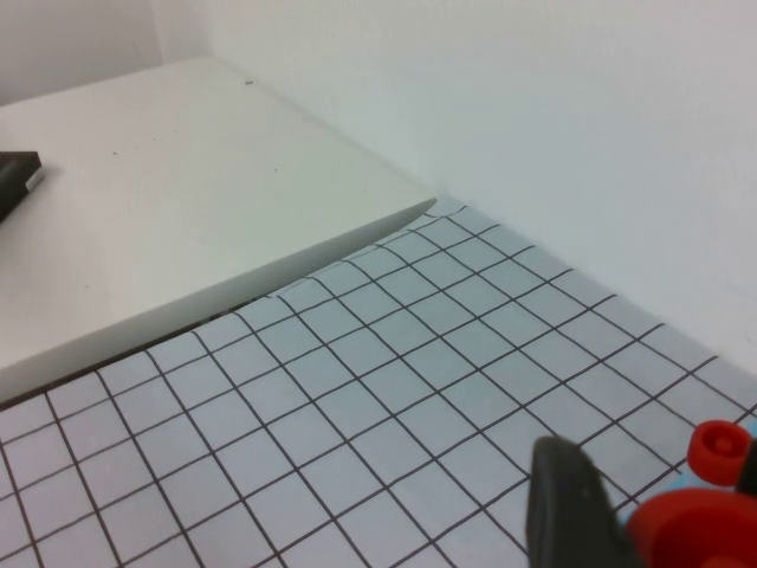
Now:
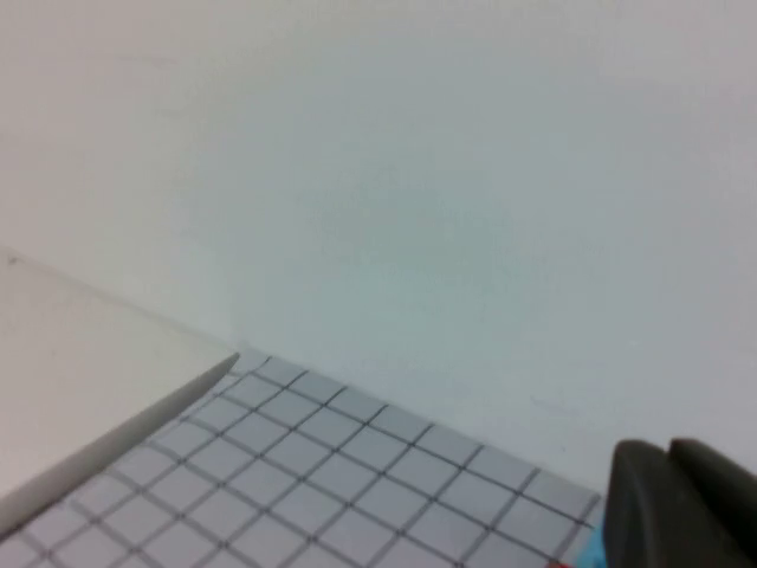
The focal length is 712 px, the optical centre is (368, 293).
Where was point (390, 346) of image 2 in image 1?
[589, 210]
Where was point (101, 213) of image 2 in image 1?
[332, 44]
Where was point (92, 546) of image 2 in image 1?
[292, 331]
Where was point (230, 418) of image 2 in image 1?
[420, 253]
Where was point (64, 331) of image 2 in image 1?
[285, 153]
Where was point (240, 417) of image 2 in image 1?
[430, 253]
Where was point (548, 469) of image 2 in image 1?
[726, 358]
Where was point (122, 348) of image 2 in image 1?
[333, 176]
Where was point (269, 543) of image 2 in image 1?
[439, 362]
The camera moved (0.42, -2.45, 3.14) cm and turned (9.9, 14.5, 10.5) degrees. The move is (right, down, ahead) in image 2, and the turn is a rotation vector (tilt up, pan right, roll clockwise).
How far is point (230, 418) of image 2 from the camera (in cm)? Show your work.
Match in image 1: (420, 253)
Lens distortion: small
With the camera's turn undone = (420, 253) rotated by (-9.9, -14.5, -10.5) degrees = (242, 385)
Shift in y = 385 - 418 = -33 px
Pixels from centre = 385 - 293 = 92 px
Depth = (focal length × move down - pixels from centre × move ahead) / shift = (712 × (-2.45) - 92 × 3.14) / (-33) = (-1744.4 - 288.88) / (-33) = -2033.28 / (-33) = 61.6 cm
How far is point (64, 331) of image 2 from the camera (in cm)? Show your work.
Match in image 1: (285, 153)
Lens distortion: small
With the camera's turn undone = (285, 153) rotated by (-9.9, -14.5, -10.5) degrees = (82, 308)
Shift in y = 308 - 331 = -23 px
Pixels from centre = 308 - 293 = 15 px
Depth = (focal length × move down - pixels from centre × move ahead) / shift = (712 × (-2.45) - 15 × 3.14) / (-23) = (-1744.4 - 47.1) / (-23) = -1791.5 / (-23) = 77.9 cm
